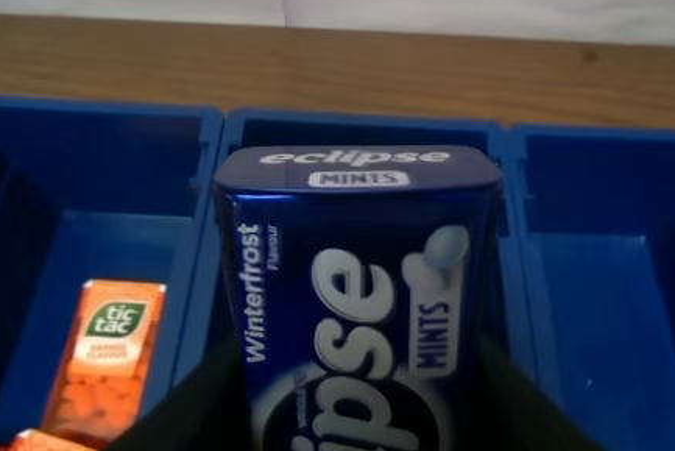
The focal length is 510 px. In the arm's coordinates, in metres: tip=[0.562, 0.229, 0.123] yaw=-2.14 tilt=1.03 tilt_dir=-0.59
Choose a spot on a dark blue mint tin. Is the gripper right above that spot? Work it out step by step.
Dark blue mint tin: pixel (356, 312)
Spot straight below the gripper: (369, 333)
Gap right in the image ≈ -0.003 m
Gap up in the image ≈ -0.005 m (measured parallel to the ground, though from here the point appears above the landing spot)
Image right, in the arm's axes = (cos(yaw), sin(yaw)) = (cos(-2.14), sin(-2.14)) = (-0.539, -0.842)
Image up, in the arm's axes = (-sin(yaw), cos(yaw)) = (0.842, -0.539)
Move = gap right · image right + gap up · image up = -0.003 · (-0.539, -0.842) + (-0.005) · (0.842, -0.539) = (-0.003, 0.005) m
Target = tip + move = (0.562, 0.229) + (-0.003, 0.005) = (0.559, 0.234) m
Distance to move = √((-0.003)² + 0.005²) = 0.006 m
Lined up (within 0.02 m)? 0.006 < 0.02, so yes
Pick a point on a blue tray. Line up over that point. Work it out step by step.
Blue tray: pixel (652, 164)
Spot straight below the gripper: (369, 333)
Gap right in the image ≈ 0.110 m
Gap up in the image ≈ 0.084 m
Image right, in the arm's axes = (cos(yaw), sin(yaw)) = (cos(-2.14), sin(-2.14)) = (-0.539, -0.842)
Image up, in the arm's axes = (-sin(yaw), cos(yaw)) = (0.842, -0.539)
Move = gap right · image right + gap up · image up = 0.110 · (-0.539, -0.842) + 0.084 · (0.842, -0.539) = (0.011, -0.138) m
Target = tip + move = (0.562, 0.229) + (0.011, -0.138) = (0.573, 0.091) m
Distance to move = √(0.011² + (-0.138)²) = 0.138 m
Lined up to begin with (within 0.02 m)? 0.138 ≥ 0.02, so no
